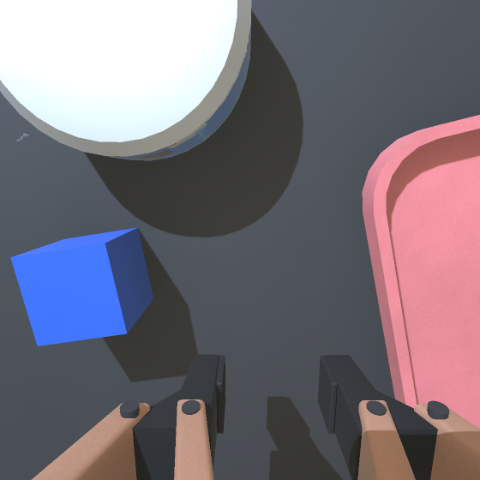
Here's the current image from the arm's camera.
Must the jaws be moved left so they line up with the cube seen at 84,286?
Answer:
yes
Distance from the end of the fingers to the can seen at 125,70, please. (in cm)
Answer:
The gap from the gripper tips to the can seen at 125,70 is around 10.7cm.
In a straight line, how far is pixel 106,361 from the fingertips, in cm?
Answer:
From the fingertips, the distance to pixel 106,361 comes to 8.7cm.
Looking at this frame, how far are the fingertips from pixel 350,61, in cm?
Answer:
The distance separating pixel 350,61 from the fingertips is 12.2cm.
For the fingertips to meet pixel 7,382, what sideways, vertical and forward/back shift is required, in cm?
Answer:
Relative to the gripper's fingertips, pixel 7,382 is positioned 12.4cm to the left, 3.2cm down and 4.1cm forward.
